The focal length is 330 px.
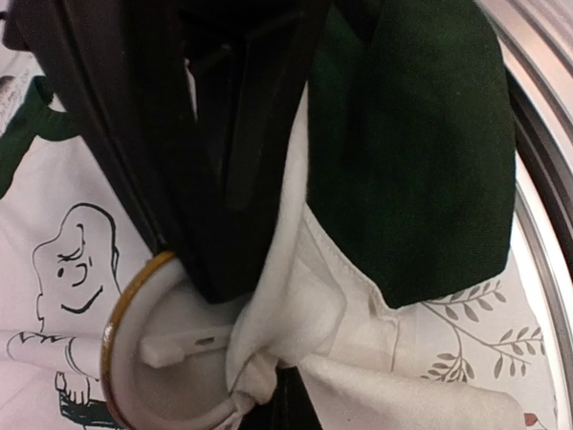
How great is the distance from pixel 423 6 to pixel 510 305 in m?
0.126

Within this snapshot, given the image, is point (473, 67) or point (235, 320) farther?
point (473, 67)

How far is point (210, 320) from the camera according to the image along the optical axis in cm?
6.4

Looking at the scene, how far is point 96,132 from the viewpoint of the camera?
4.7cm

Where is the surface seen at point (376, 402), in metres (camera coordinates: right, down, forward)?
(0.030, 0.062, 0.094)

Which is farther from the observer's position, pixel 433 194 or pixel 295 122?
pixel 433 194

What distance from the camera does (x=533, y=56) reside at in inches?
5.01

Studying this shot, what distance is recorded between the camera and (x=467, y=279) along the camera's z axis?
10.0 centimetres

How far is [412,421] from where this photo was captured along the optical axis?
0.086m

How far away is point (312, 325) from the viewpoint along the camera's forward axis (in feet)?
0.348

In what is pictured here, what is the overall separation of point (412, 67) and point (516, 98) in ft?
0.226

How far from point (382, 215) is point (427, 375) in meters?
0.064

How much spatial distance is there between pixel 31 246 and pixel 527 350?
0.268 metres

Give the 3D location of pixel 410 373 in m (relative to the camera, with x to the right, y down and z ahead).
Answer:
(0.046, 0.059, 0.106)

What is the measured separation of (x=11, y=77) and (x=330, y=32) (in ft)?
1.428

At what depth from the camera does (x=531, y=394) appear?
3.49 inches

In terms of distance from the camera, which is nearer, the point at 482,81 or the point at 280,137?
the point at 280,137

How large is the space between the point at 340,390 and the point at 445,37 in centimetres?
13.8

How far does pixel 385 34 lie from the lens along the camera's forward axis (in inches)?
4.56

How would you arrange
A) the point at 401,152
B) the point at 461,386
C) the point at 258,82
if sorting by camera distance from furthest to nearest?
the point at 401,152, the point at 461,386, the point at 258,82

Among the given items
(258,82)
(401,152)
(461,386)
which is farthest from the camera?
(401,152)

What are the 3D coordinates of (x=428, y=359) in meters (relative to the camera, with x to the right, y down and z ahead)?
(0.053, 0.054, 0.106)

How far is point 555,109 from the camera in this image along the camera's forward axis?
0.117m
